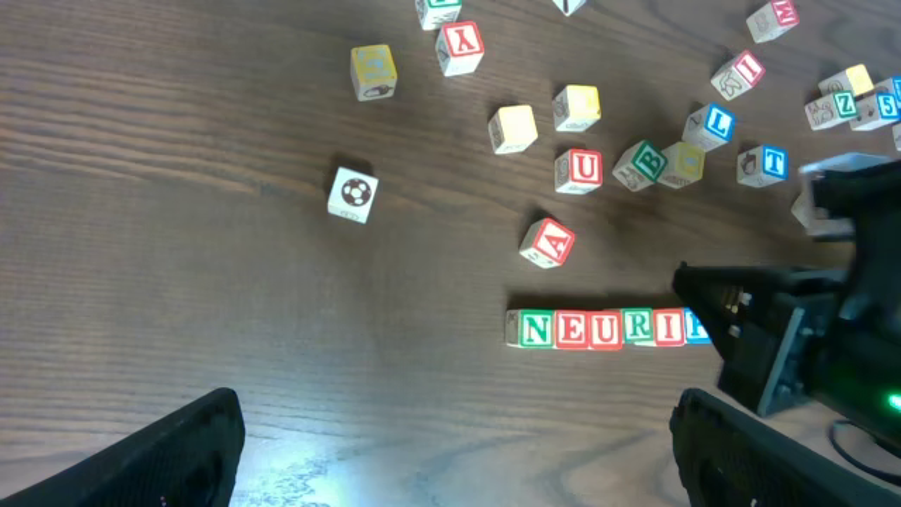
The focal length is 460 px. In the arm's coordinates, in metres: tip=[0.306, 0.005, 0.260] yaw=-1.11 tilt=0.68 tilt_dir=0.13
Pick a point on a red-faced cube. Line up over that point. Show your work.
Red-faced cube: at (580, 162)
Where the gripper would land: (361, 358)
Gap right in the image ≈ 0.173 m
Gap up in the image ≈ 0.164 m
Image right, in the arm's axes = (cos(yaw), sin(yaw)) = (cos(-1.11), sin(-1.11)) = (0.445, -0.896)
Image up, in the arm's axes = (-sin(yaw), cos(yaw)) = (0.896, 0.445)
Move = gap right × image right + gap up × image up = 0.173 × (0.445, -0.896) + 0.164 × (0.896, 0.445) = (0.224, -0.082) m
New position = tip + move = (0.306, 0.005) + (0.224, -0.082) = (0.530, -0.077) m
Length of the move = √(0.224² + (-0.082)²) = 0.239 m
Lined up to begin with (within 0.02 m)? 0.239 ≥ 0.02, so no
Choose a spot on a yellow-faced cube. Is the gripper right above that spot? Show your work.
Yellow-faced cube: at (373, 71)
Where the gripper would land: (361, 358)
Gap right in the image ≈ -0.004 m
Gap up in the image ≈ 0.220 m
Image right, in the arm's axes = (cos(yaw), sin(yaw)) = (cos(-1.11), sin(-1.11)) = (0.445, -0.896)
Image up, in the arm's axes = (-sin(yaw), cos(yaw)) = (0.896, 0.445)
Move = gap right × image right + gap up × image up = -0.004 × (0.445, -0.896) + 0.220 × (0.896, 0.445) = (0.195, 0.101) m
New position = tip + move = (0.306, 0.005) + (0.195, 0.101) = (0.501, 0.106) m
Length of the move = √(0.195² + 0.101²) = 0.220 m
Lined up (within 0.02 m)? 0.220 ≥ 0.02, so no
